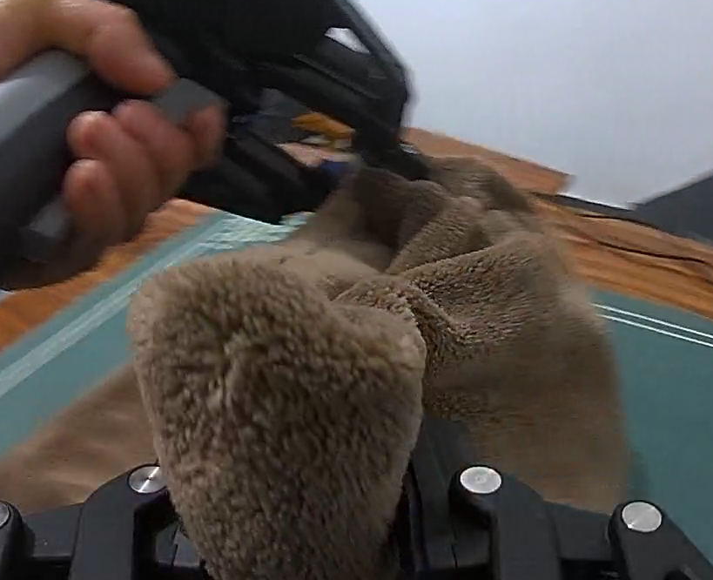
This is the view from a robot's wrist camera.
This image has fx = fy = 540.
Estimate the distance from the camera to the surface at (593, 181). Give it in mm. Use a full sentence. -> The camera is separated from the surface at (593, 181) by 1833 millimetres.
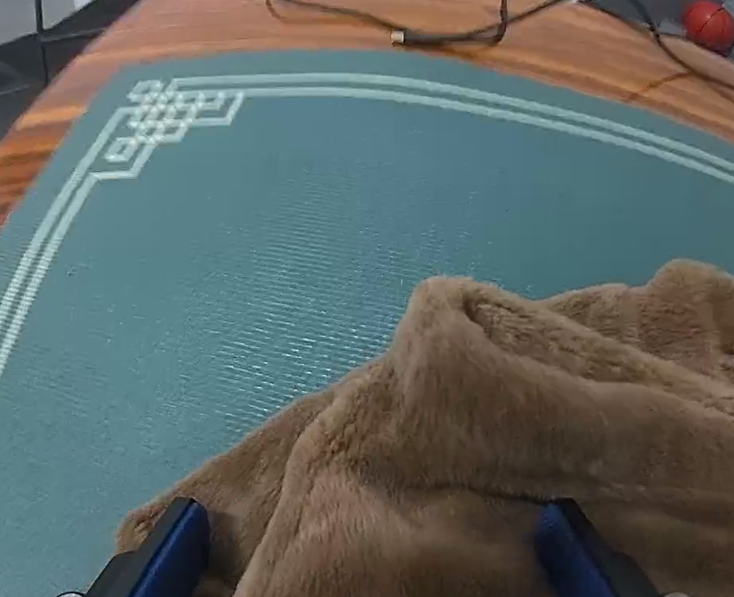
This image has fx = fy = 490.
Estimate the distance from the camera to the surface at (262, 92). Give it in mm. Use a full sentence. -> The camera is separated from the surface at (262, 92) by 239 millimetres.
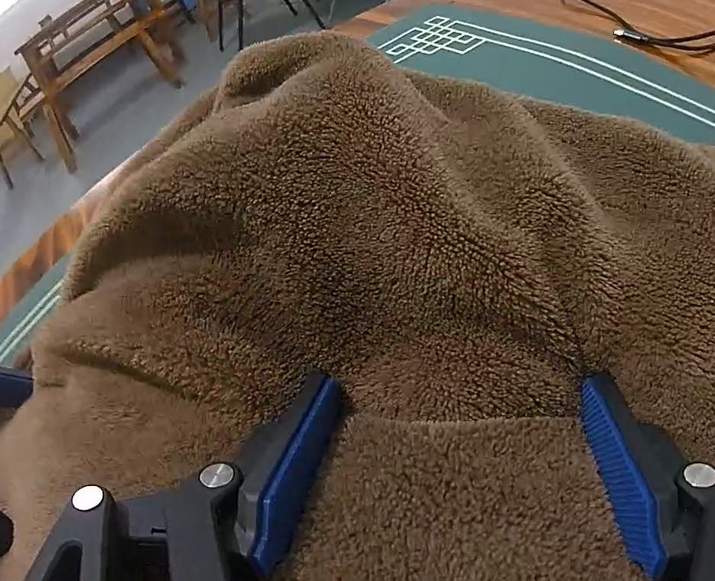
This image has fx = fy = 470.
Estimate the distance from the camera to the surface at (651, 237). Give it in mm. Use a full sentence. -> The camera is separated from the surface at (651, 237) by 105 millimetres.
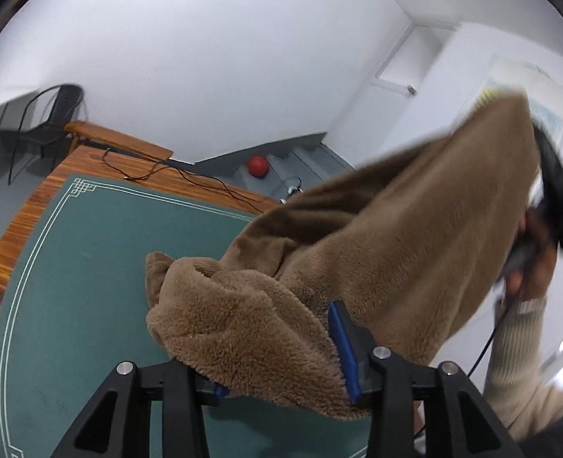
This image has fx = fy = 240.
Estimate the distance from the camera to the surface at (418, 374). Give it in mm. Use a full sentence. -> The camera is separated from the surface at (418, 374) by 61 millimetres.
